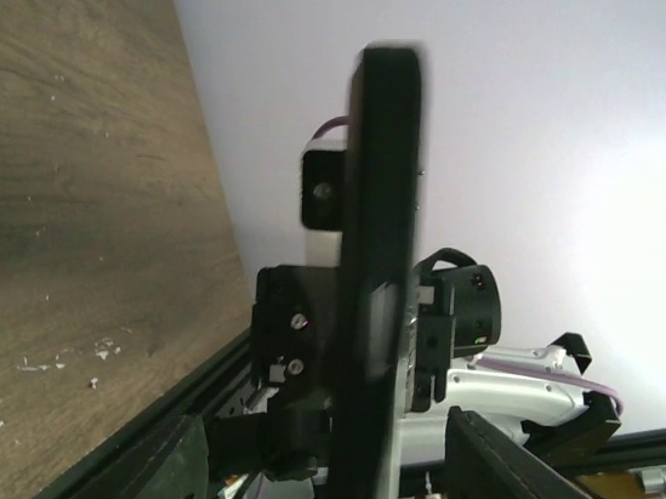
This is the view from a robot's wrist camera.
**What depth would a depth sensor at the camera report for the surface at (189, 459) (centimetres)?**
8.3 cm

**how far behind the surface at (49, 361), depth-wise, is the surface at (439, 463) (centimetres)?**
45.1 cm

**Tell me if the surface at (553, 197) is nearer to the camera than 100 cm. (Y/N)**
Y

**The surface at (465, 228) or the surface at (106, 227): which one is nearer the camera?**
The surface at (106, 227)

